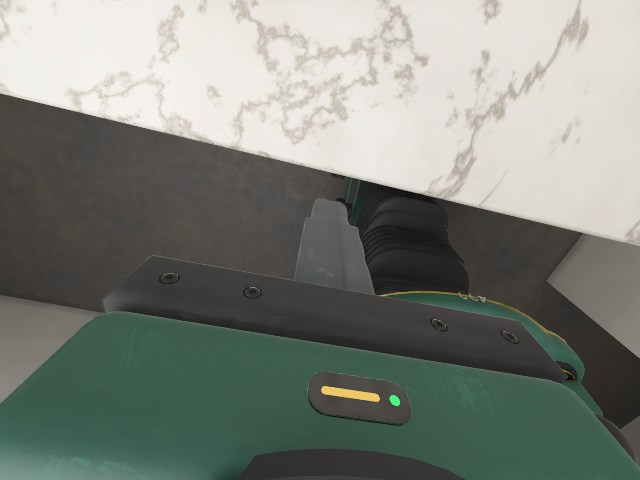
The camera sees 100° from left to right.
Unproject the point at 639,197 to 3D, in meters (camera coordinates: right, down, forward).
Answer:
(0.441, -0.059, 0.369)

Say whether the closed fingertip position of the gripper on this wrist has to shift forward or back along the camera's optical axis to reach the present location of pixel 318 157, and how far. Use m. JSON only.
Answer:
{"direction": "forward", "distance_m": 0.166}

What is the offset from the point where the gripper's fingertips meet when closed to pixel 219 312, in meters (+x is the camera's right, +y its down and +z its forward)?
(-0.028, 0.033, -0.125)

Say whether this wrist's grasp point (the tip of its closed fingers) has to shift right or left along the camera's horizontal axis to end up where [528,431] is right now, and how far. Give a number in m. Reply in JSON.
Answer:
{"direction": "right", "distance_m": 0.034}

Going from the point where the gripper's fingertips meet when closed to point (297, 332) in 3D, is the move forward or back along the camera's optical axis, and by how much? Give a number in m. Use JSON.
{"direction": "back", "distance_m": 0.125}

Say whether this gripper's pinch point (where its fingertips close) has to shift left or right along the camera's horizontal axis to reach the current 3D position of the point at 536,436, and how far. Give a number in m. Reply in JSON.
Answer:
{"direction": "right", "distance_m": 0.035}

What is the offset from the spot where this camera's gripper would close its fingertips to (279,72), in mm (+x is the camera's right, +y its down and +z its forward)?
(-51, -176, 122)

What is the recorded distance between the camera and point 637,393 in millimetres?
1915

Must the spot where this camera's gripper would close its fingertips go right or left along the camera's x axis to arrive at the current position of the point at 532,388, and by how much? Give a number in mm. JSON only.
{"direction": "right", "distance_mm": 42}

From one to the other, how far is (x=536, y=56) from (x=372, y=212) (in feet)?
1.708

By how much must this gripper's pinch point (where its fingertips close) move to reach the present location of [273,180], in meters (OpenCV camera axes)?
(-0.219, -0.257, 1.045)

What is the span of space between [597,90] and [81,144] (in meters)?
1.631

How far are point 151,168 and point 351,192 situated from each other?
36.23 inches

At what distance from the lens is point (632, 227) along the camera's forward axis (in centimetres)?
39.1

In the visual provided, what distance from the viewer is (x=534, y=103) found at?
31.8 centimetres

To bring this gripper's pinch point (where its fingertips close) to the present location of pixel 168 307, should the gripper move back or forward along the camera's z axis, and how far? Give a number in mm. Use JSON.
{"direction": "back", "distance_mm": 126}

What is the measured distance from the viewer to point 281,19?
11.21 inches

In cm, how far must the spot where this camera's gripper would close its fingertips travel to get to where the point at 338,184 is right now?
107.9

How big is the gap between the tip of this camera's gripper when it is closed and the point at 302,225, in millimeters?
1155

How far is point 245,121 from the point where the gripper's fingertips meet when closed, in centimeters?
22.0
